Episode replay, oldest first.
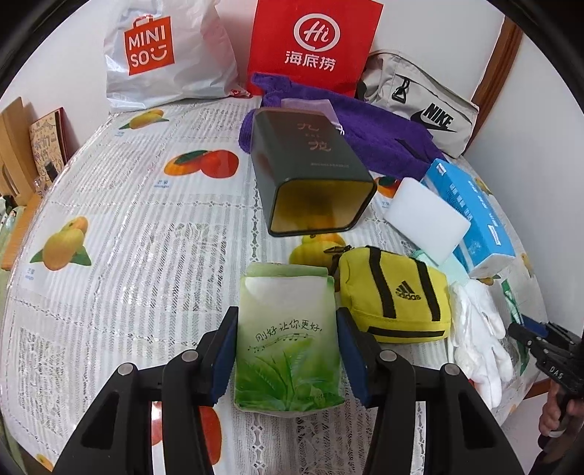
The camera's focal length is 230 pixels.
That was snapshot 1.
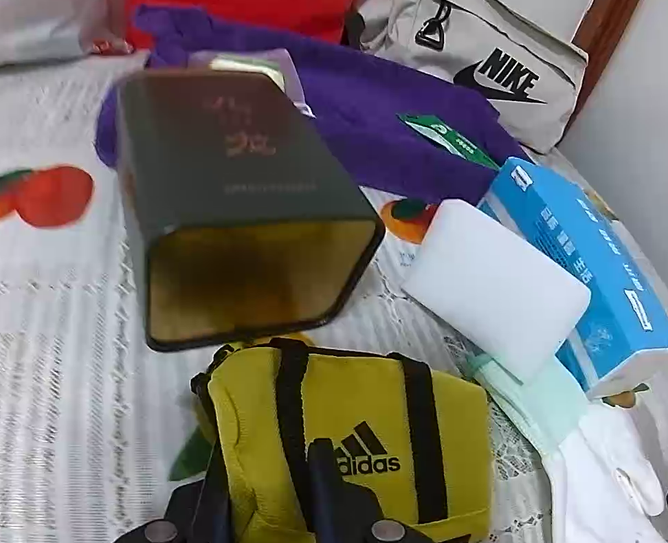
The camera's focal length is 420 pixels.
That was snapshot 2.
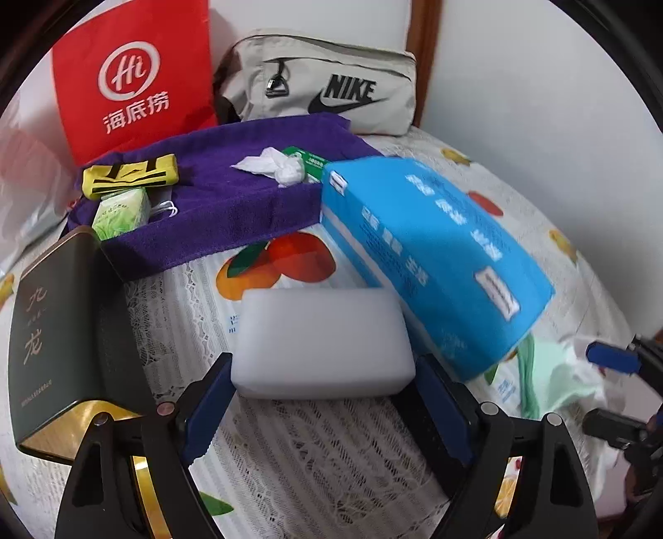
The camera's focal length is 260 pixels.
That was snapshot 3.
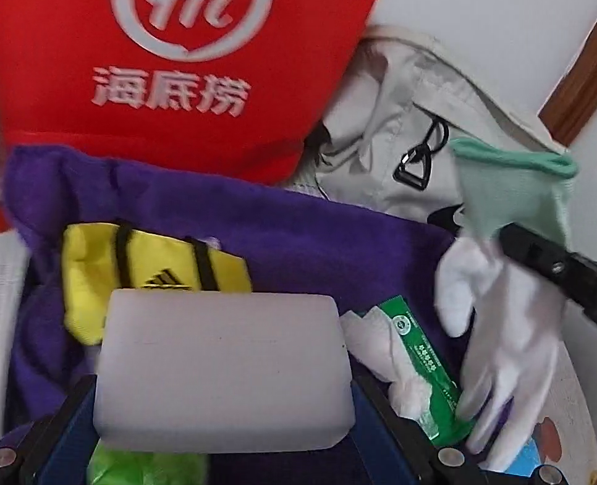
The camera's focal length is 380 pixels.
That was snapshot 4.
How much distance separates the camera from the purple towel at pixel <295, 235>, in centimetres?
~29 cm
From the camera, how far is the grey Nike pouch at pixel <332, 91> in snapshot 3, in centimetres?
~29 cm
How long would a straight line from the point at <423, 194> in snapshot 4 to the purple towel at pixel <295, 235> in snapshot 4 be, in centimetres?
~12 cm
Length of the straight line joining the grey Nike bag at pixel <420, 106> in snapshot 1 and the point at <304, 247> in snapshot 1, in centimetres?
~45 cm
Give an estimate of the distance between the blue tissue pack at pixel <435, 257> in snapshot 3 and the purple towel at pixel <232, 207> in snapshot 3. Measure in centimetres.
~13 cm
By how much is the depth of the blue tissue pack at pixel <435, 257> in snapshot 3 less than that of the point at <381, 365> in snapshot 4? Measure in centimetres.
13 cm
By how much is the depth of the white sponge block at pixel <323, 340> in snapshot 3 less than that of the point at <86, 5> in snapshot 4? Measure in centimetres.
4 cm
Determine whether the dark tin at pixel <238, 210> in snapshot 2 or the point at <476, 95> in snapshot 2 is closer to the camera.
The dark tin at pixel <238, 210> in snapshot 2
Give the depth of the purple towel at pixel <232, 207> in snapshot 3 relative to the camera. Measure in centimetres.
~16 cm
